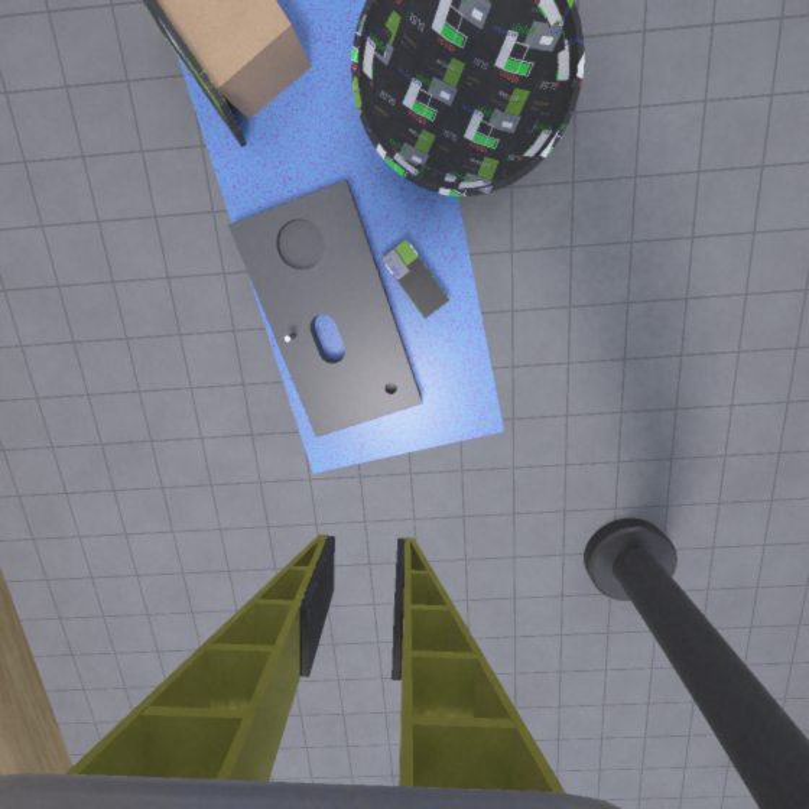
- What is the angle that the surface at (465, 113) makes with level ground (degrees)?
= 0
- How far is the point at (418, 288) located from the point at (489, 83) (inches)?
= 6.7
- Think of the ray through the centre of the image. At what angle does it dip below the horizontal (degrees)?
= 74
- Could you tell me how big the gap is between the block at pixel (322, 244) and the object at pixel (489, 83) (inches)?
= 1.5
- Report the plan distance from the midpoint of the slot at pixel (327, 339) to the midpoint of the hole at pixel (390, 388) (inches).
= 2.9
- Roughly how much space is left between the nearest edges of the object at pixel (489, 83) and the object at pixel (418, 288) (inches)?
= 1.7
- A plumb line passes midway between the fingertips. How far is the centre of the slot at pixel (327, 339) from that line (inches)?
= 2.8
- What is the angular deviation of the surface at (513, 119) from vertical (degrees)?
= 56
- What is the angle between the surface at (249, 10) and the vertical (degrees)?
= 90
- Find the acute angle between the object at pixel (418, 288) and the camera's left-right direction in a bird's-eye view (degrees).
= 53
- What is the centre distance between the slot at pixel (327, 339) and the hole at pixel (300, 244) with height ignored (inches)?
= 3.3
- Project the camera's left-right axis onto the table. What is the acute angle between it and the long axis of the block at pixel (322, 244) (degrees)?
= 71
